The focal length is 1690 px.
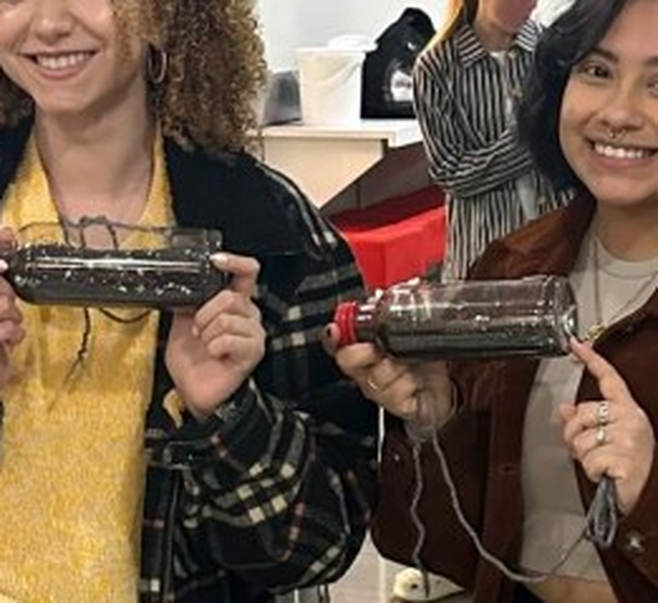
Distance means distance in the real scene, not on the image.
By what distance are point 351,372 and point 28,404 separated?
27 cm

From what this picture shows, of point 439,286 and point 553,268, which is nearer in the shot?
point 439,286

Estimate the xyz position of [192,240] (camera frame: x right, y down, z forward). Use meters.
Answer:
(-0.10, -0.05, 1.27)

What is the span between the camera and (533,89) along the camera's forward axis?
1.56 m

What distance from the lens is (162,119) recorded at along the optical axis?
148 centimetres

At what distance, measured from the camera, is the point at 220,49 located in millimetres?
1487

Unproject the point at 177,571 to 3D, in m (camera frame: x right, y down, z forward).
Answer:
(-0.12, 0.22, 1.38)

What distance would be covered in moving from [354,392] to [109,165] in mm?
285

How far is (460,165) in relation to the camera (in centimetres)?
353

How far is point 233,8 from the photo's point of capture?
150cm

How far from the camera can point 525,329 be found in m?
1.22

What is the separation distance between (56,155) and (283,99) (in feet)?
11.9

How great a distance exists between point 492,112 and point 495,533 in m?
2.15

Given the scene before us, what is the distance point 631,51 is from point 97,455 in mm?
554

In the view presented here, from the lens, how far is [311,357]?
1.44 metres

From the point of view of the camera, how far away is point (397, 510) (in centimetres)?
152

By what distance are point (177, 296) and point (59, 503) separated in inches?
9.6

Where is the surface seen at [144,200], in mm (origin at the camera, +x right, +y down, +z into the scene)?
(-158, -87, 1467)

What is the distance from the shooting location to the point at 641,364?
4.59 ft
